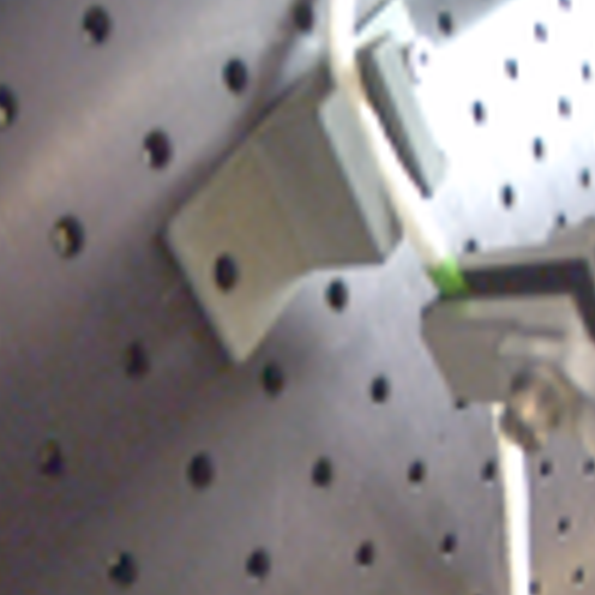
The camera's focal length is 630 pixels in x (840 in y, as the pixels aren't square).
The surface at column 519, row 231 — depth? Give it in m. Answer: 0.208
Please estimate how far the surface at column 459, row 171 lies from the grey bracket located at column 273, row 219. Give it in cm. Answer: 7.2
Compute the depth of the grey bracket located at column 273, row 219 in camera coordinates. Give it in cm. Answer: 14.7
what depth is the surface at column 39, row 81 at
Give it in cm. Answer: 11.9
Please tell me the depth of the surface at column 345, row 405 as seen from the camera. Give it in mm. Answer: 164
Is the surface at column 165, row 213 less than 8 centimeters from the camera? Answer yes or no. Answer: no
